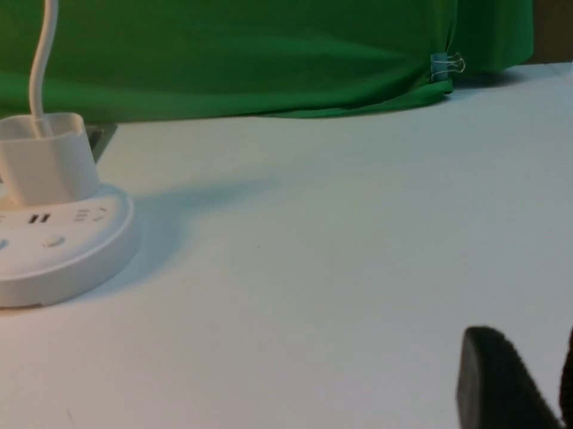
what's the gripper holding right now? nothing that i can see
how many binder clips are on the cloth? one
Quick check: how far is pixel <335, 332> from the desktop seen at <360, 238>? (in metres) 0.106
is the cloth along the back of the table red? no, it's green
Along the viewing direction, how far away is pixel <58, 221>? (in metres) 0.414
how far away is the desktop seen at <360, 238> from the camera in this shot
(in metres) 0.421
